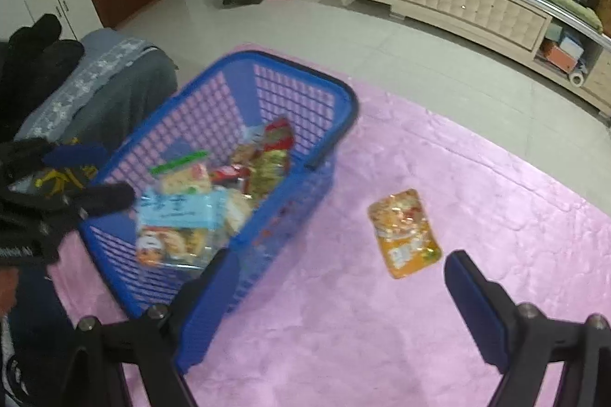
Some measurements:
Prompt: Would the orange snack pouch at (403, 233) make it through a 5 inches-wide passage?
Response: yes

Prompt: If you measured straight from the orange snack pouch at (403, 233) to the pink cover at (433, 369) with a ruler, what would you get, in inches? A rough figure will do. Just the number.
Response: 6

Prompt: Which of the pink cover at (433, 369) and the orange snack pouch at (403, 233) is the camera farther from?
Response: orange snack pouch

